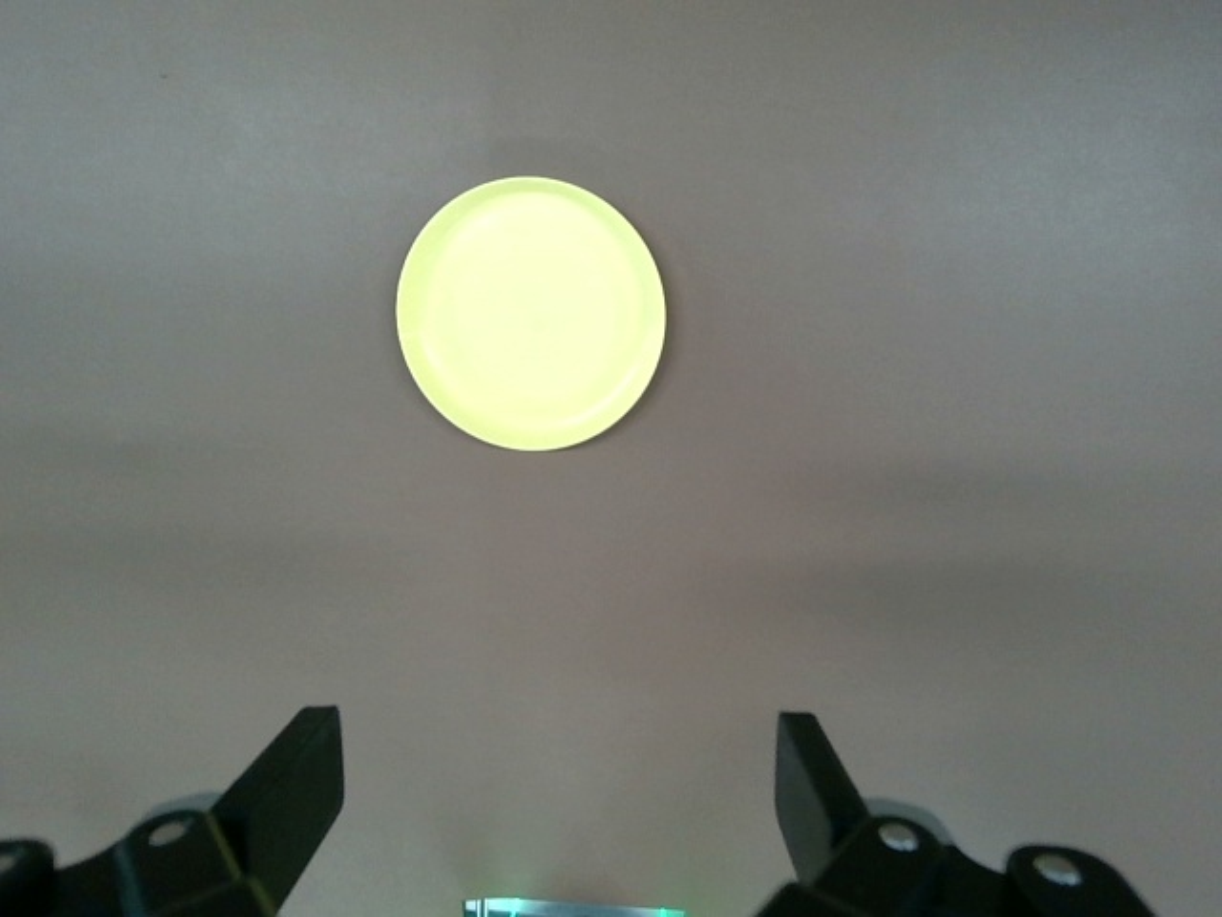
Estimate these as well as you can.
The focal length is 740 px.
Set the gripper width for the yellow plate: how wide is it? 18.2 cm.
